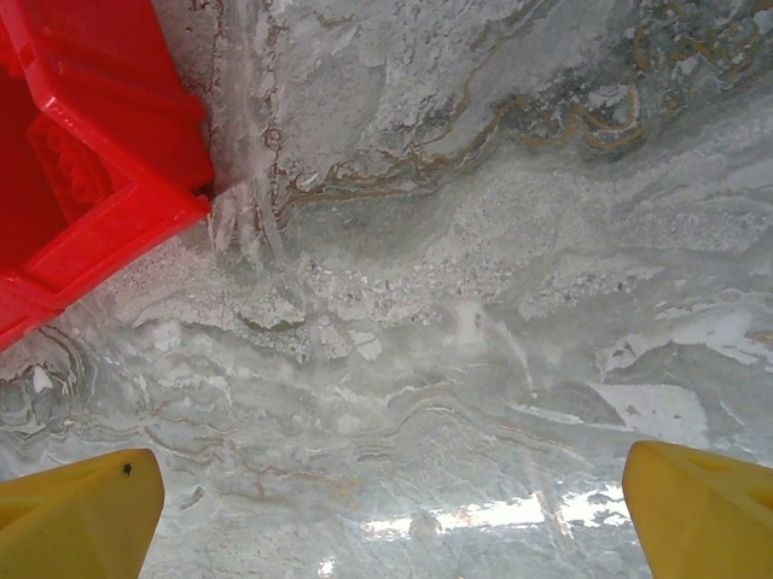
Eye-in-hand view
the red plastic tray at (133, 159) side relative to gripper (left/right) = left
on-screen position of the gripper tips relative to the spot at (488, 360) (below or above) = below
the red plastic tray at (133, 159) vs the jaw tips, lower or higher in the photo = higher
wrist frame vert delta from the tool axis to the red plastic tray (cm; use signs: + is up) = +4.1
